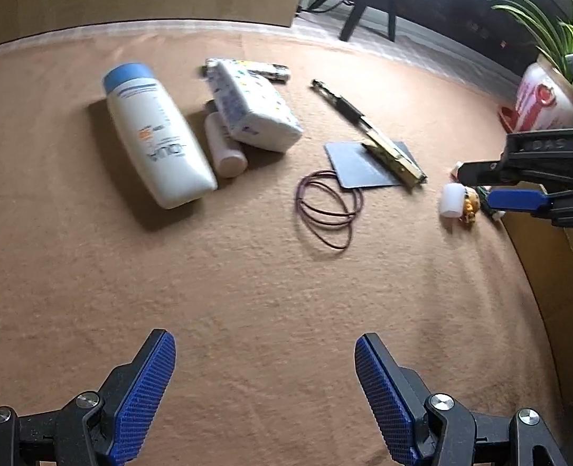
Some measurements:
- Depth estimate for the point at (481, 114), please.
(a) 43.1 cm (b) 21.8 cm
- a
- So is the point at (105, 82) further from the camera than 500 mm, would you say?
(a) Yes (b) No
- b
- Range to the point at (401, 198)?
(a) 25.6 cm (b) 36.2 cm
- a
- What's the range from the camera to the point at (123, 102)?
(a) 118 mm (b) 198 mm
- b
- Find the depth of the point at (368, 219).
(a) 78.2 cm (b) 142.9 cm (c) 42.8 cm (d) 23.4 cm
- d
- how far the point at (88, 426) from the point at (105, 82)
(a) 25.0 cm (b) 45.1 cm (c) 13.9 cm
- a
